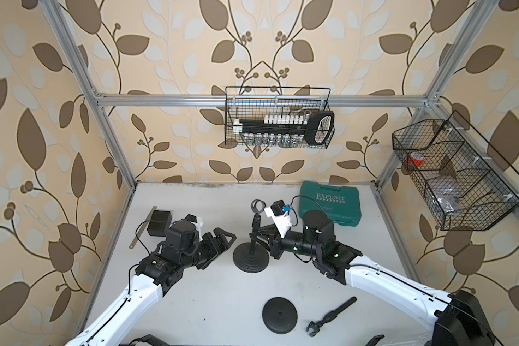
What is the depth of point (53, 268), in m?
0.760
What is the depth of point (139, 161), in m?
1.175
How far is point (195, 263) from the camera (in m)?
0.659
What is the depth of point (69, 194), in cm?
84.3
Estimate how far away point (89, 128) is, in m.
0.938
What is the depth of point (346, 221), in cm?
105.3
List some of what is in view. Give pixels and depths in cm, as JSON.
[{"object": "socket set rail black", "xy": [272, 130], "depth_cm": 86.0}, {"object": "small black box", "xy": [159, 218], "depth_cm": 106.1}]
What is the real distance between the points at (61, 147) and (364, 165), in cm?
118.4
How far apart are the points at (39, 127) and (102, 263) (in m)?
0.536
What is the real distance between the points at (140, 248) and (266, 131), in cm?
53.7
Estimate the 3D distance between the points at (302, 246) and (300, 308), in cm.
31.2
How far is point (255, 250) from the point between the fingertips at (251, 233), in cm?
7.1
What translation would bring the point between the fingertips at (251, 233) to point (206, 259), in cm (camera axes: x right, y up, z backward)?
-12.0, -6.2, 6.2
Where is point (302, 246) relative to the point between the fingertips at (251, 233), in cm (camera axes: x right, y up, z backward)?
12.7, -2.6, 8.3
